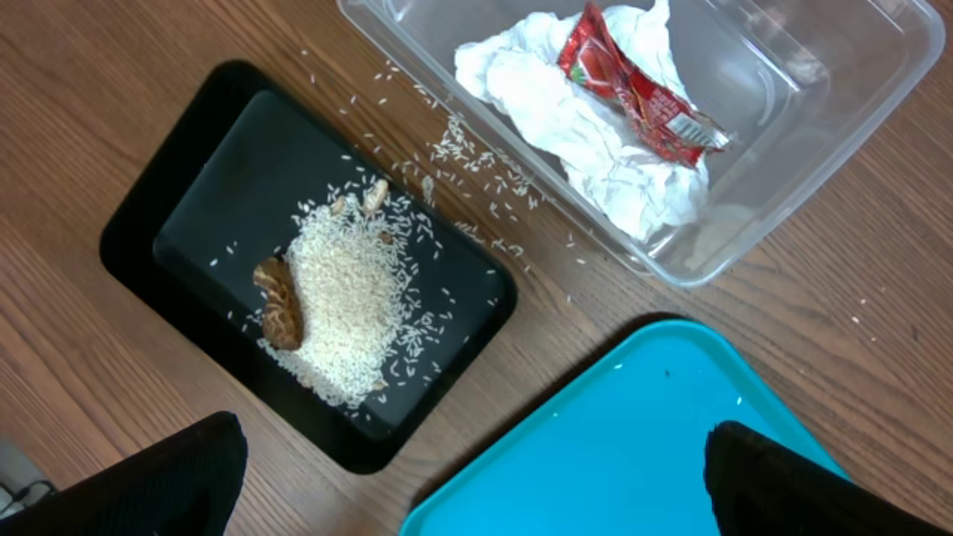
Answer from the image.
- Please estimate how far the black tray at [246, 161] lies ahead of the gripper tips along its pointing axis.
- ~30.3 centimetres.
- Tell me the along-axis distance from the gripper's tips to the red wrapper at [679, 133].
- ~23.9 centimetres.
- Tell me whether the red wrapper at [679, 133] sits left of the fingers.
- No.
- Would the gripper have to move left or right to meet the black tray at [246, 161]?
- Left.
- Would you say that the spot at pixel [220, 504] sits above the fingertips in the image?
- No.
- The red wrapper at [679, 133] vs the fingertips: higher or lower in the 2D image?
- Higher.
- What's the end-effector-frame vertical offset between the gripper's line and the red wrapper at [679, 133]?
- 1.7 centimetres up.
